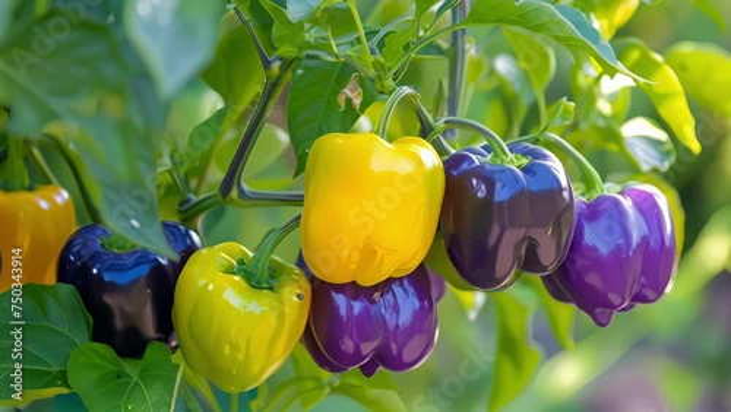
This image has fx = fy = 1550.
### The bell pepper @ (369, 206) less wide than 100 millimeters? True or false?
true

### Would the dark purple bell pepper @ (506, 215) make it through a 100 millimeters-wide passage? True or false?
true

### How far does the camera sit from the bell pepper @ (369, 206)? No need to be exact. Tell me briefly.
The distance between the lens and the bell pepper @ (369, 206) is 909 millimeters.

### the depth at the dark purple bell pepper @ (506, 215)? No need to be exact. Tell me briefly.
The dark purple bell pepper @ (506, 215) is at a depth of 927 millimeters.

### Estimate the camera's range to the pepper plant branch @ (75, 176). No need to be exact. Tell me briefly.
The pepper plant branch @ (75, 176) has a depth from the camera of 997 millimeters.

